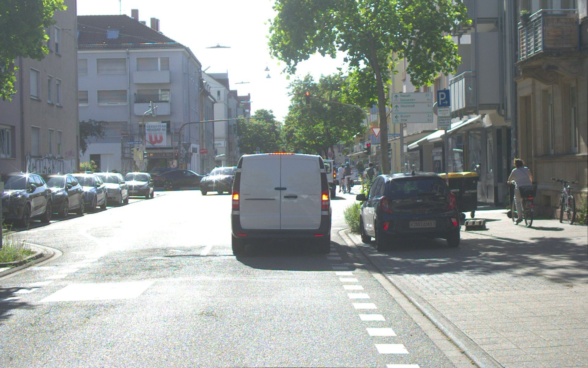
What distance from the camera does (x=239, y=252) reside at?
2004cm

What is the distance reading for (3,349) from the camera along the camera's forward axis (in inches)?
369

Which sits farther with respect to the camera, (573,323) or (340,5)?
(340,5)

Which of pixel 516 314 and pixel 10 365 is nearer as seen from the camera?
pixel 10 365

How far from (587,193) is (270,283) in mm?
13283

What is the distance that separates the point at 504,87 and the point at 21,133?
75.1ft

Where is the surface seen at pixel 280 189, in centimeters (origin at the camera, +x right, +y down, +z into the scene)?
(-20, 17, 1880)

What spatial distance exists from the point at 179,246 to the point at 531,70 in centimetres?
1103

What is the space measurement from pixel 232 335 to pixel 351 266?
7967 millimetres

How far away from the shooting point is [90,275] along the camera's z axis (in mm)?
16424

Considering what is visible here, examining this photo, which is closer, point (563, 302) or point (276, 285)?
point (563, 302)

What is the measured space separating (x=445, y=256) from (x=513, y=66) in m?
16.5

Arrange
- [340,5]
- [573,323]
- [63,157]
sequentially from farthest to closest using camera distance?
[63,157] → [340,5] → [573,323]

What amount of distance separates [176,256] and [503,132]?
19461 millimetres

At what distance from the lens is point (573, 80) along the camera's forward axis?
2684 cm

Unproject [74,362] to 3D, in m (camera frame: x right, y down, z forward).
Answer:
(-1.77, 1.47, 8.52)

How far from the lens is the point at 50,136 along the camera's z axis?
52.0m

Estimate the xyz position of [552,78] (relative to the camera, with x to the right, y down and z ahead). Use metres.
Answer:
(6.81, -2.65, 27.37)

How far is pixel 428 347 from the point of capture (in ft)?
30.7

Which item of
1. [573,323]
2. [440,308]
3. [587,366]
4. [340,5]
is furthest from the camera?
[340,5]

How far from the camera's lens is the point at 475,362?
8651mm

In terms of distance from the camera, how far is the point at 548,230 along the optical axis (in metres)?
23.8

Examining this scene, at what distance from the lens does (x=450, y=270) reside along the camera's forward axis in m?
16.4
